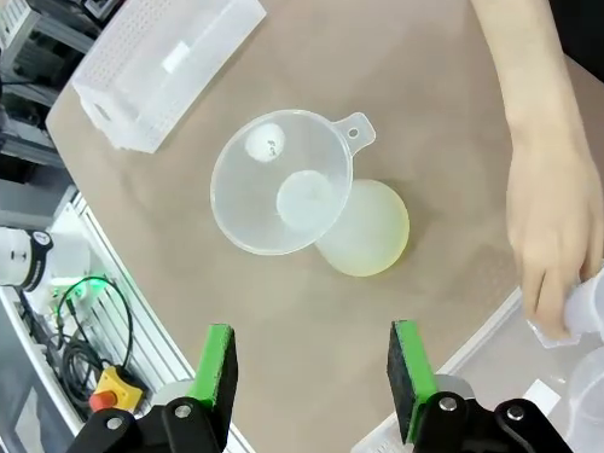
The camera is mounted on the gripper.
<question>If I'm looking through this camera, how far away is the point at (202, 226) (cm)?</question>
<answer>Roughly 57.1cm.</answer>
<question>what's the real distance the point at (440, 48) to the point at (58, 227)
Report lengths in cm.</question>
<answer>Roughly 85.4cm.</answer>
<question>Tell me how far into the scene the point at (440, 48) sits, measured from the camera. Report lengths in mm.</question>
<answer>Roughly 471mm.</answer>
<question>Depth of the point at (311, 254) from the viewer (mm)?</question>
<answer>Roughly 502mm.</answer>
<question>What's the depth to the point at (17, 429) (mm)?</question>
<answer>Roughly 835mm.</answer>
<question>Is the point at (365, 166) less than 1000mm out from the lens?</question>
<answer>Yep.</answer>
